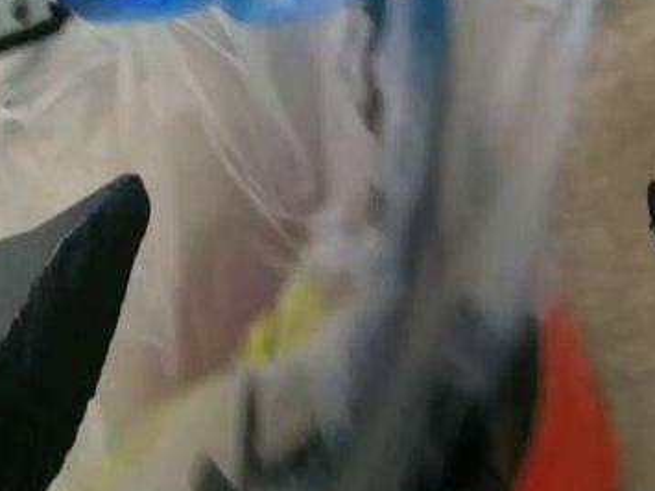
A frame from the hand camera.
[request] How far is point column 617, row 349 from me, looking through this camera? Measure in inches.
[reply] The depth is 13.3 in.
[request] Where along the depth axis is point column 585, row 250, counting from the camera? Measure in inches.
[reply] 14.3 in or so.
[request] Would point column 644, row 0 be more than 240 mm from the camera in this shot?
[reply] Yes
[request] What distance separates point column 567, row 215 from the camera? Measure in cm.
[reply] Around 37.8 cm.
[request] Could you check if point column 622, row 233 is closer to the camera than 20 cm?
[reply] No
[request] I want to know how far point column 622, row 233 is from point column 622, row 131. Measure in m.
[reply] Approximately 0.052 m.
